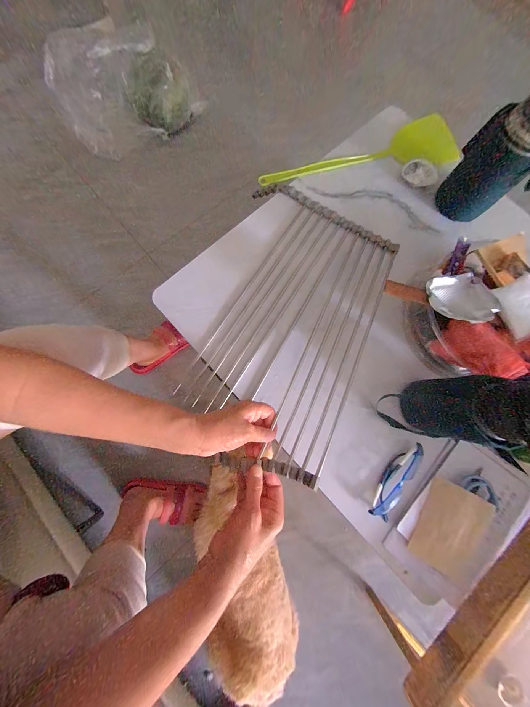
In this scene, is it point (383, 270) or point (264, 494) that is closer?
point (264, 494)

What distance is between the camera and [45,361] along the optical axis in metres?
0.250

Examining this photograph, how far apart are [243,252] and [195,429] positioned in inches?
13.67

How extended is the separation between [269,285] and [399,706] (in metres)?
1.231

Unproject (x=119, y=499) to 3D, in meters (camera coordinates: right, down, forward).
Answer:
(-0.438, 0.438, 0.703)

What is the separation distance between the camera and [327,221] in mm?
479

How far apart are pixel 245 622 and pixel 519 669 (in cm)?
83.7

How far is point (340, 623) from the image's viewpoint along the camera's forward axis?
720mm

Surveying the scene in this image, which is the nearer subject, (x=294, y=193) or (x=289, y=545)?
(x=294, y=193)

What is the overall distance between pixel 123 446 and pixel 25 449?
23.9 centimetres

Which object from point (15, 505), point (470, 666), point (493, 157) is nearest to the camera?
point (470, 666)

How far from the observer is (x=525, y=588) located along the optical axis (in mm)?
335

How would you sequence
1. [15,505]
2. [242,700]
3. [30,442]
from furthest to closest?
1. [30,442]
2. [15,505]
3. [242,700]

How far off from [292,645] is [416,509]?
56.0 cm

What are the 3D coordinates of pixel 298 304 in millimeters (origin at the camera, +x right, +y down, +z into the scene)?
(64, -92, 442)

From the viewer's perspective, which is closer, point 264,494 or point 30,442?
point 264,494

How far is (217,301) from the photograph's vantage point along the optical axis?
1.468 feet

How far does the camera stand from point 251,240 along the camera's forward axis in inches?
18.34

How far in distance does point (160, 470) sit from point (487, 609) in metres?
0.765

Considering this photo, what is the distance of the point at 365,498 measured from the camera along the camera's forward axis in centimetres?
39.2

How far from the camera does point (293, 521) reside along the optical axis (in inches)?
28.02

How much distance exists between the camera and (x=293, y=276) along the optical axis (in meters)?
0.455

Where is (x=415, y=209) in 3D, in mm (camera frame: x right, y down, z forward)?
(320, -305, 498)
